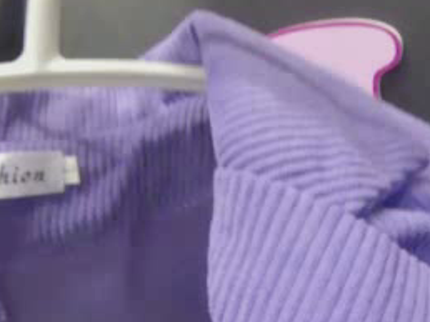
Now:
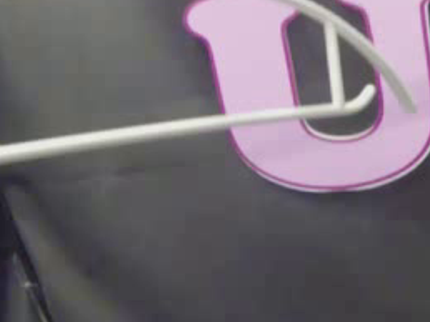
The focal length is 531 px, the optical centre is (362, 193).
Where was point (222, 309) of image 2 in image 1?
out of view
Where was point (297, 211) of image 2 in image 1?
hidden
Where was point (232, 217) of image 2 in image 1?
hidden
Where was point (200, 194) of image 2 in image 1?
hidden
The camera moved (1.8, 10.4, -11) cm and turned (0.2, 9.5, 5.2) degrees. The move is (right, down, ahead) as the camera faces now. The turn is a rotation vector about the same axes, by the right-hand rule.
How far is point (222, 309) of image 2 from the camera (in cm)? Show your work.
In image 1: out of view, so can't triangulate
Depth ≈ 66.7 cm
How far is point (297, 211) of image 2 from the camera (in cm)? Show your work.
In image 1: hidden, so can't triangulate
Depth ≈ 62.4 cm
